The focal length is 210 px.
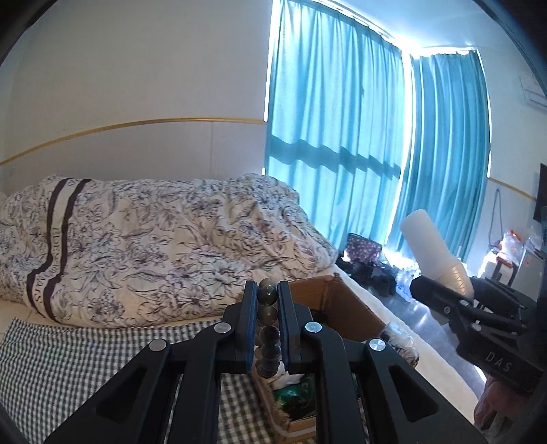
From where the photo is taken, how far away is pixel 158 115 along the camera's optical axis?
3.117 ft

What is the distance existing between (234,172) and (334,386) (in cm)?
128.7

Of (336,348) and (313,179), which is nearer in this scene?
(336,348)

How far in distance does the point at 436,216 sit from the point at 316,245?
1784mm

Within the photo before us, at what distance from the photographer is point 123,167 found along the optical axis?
97.4cm

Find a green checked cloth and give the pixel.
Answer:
[61, 368]

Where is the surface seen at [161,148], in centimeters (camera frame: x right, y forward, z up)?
(-58.9, 102.8, 49.1)

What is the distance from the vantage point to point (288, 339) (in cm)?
7.1

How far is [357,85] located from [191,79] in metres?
1.297

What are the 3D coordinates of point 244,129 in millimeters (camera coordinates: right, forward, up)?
(-126, 1156, 634)

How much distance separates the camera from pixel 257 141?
1.215 meters

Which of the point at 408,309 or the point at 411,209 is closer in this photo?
the point at 408,309

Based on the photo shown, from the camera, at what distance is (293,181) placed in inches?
58.75

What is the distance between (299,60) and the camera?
110.0 cm

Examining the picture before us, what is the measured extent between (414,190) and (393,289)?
3.469ft

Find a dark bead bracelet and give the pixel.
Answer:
(267, 328)

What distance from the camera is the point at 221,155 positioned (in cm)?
117.4

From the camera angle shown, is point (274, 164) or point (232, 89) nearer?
point (232, 89)

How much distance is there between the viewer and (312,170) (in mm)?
1492

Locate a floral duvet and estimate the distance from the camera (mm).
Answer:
[154,246], 608 mm
